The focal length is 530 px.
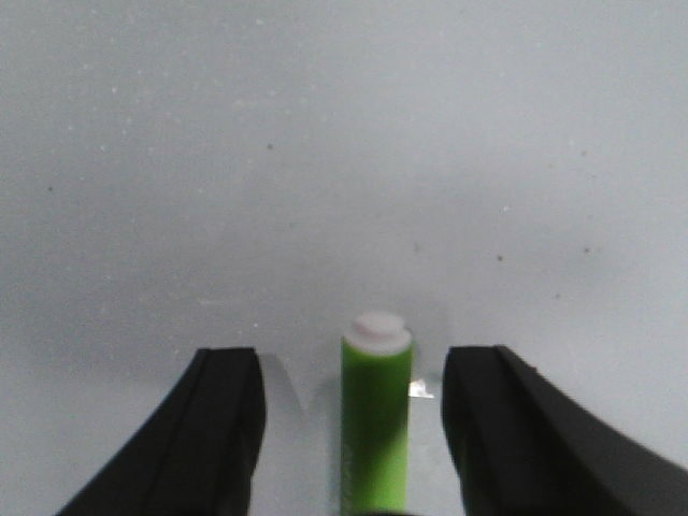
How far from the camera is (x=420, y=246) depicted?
125 mm

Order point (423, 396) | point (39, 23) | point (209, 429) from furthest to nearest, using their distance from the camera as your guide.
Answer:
point (423, 396) > point (39, 23) > point (209, 429)

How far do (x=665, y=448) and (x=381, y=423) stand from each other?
81 mm

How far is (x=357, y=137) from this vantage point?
0.120 meters

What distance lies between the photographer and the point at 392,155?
0.121 metres

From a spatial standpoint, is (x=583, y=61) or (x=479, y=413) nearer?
(x=479, y=413)

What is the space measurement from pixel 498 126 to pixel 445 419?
0.214 ft

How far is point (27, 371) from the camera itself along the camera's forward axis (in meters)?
0.127

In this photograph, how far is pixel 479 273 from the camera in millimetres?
127

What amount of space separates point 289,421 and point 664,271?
9.9 cm

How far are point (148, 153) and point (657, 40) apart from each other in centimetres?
11.6

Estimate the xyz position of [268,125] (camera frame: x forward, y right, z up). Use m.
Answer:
(0.118, -0.016, 0.027)

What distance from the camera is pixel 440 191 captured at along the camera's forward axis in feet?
0.403

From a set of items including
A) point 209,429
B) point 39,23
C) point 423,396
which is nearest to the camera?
point 209,429

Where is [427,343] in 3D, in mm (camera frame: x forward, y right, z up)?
(130, 21, -24)

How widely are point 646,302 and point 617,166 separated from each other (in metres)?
0.035

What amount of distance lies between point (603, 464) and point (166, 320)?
9.5cm

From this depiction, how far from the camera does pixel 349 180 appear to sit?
12.2 centimetres

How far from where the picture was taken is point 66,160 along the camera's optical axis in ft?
0.387

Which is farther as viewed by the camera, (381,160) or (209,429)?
(381,160)

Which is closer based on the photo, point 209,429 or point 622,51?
point 209,429

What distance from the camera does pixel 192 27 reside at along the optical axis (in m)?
0.114

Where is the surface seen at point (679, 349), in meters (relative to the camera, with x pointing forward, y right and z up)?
(0.133, 0.085, -0.026)
